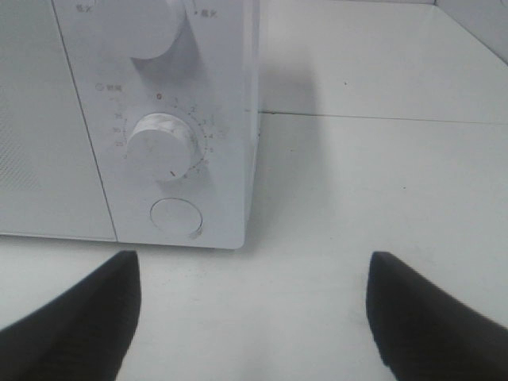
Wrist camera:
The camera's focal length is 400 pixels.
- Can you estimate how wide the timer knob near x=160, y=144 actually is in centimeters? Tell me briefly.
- To fit around the timer knob near x=160, y=144, the fingers should spread 3.7 cm.
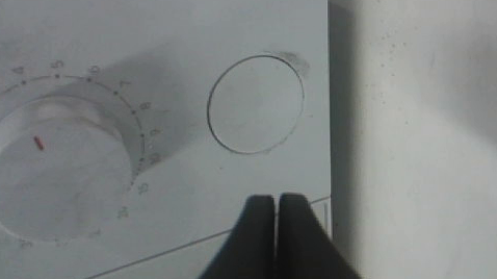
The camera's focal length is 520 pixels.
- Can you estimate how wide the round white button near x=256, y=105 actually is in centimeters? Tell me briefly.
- To fit around the round white button near x=256, y=105, the fingers should spread 3.6 cm.
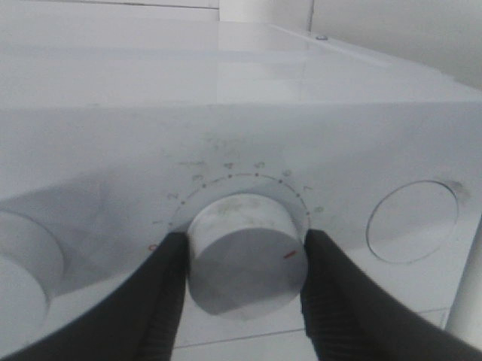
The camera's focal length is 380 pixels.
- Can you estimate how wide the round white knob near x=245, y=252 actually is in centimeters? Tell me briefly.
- To fit around the round white knob near x=245, y=252, the fingers should spread 3.2 cm.
